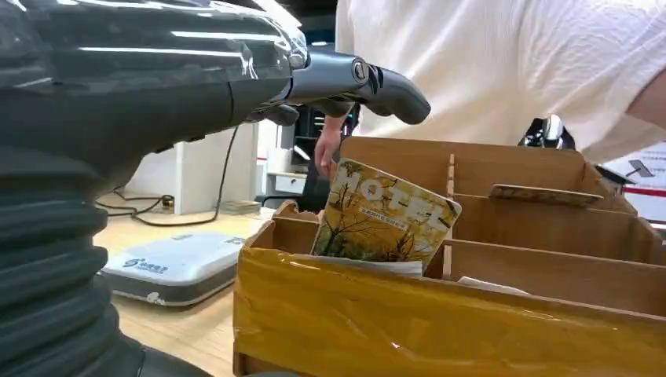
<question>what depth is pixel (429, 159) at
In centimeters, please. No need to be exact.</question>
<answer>About 27cm</answer>
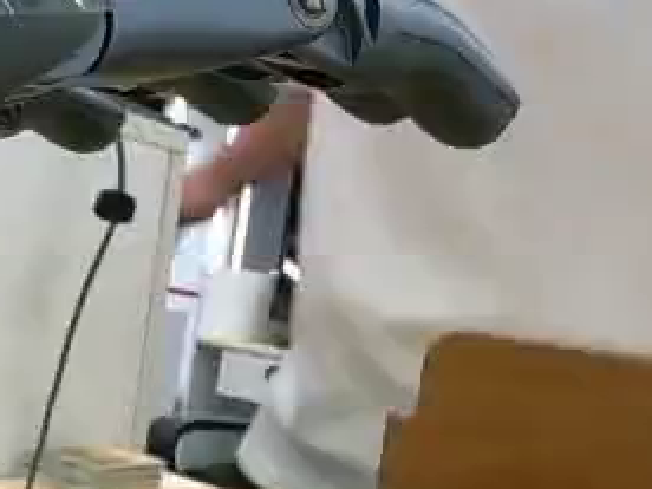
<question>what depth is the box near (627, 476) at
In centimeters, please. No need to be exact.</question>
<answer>About 25cm</answer>
